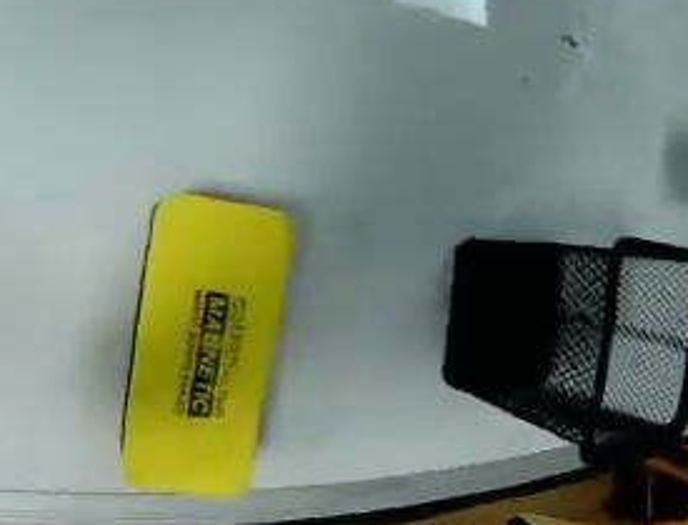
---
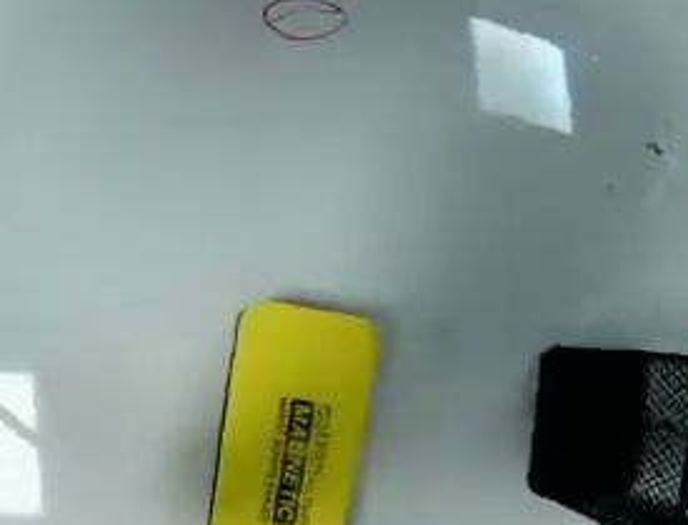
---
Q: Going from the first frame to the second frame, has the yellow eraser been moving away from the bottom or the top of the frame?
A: The top
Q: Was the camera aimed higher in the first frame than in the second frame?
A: No
